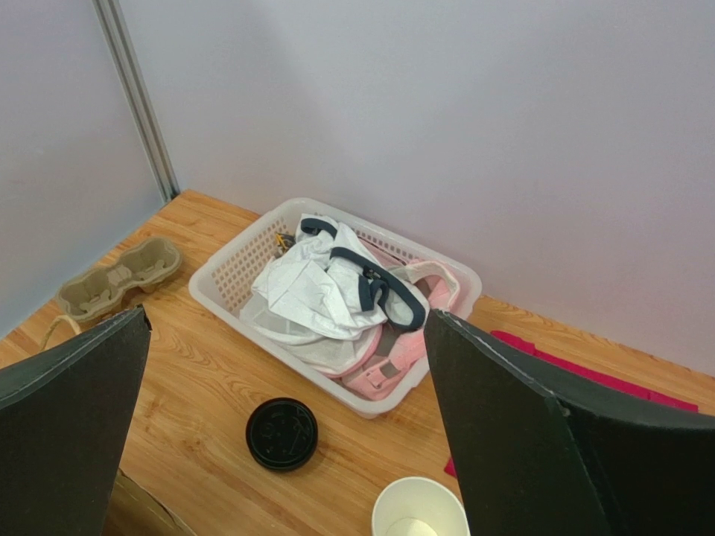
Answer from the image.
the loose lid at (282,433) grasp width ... 9.2 centimetres
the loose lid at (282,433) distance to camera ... 61.0 centimetres
